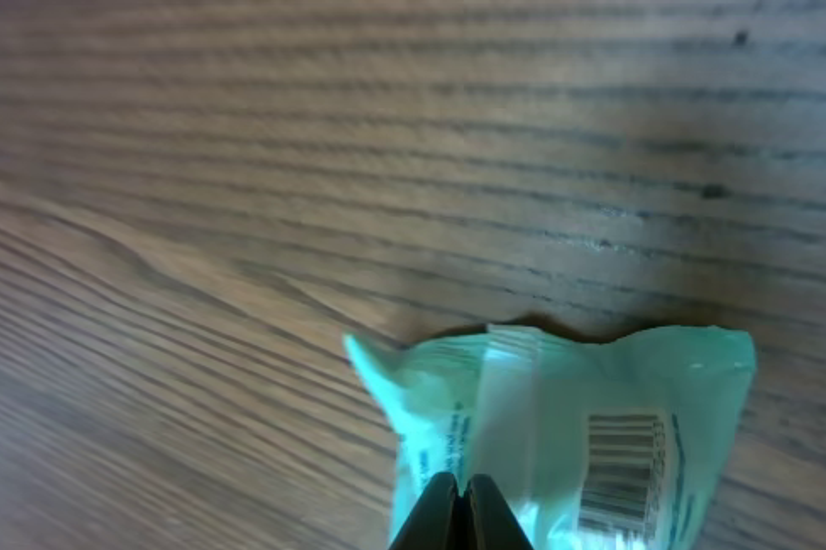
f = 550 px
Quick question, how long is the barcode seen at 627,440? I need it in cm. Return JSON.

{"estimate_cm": 2.5}

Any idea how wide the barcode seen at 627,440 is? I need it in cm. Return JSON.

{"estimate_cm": 1.6}

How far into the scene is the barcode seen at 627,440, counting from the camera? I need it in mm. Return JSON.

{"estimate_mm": 116}

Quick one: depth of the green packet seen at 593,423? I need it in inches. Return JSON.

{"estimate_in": 4.6}

